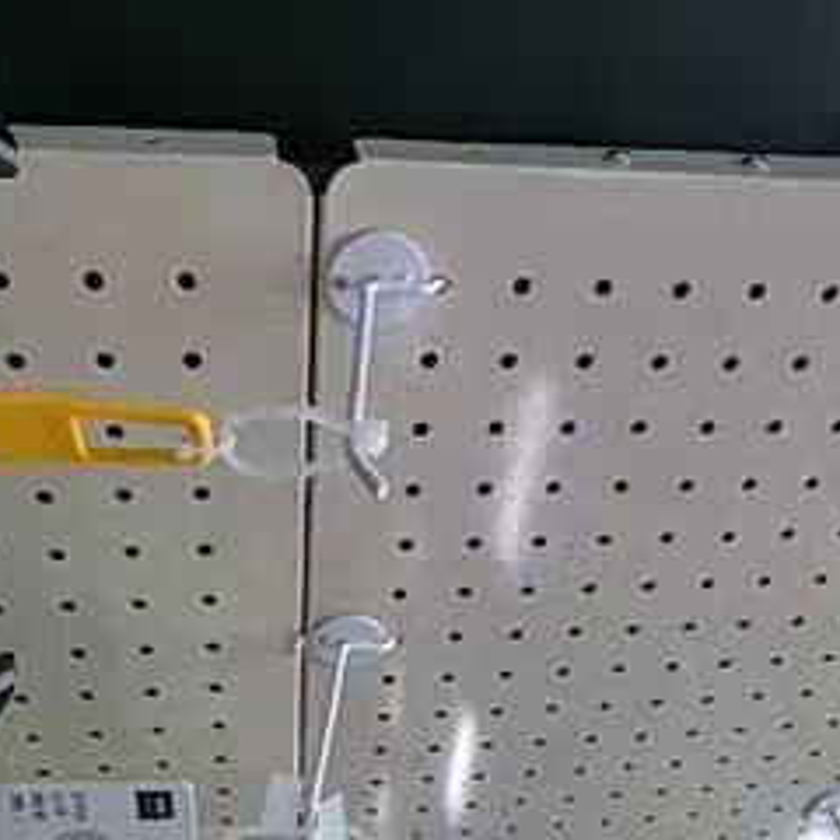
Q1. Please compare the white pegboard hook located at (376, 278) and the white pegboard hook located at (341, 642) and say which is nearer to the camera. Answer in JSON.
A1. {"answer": "white pegboard hook located at (376, 278)"}

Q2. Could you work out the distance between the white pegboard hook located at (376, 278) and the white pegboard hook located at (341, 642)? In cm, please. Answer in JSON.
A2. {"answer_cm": 17.4}

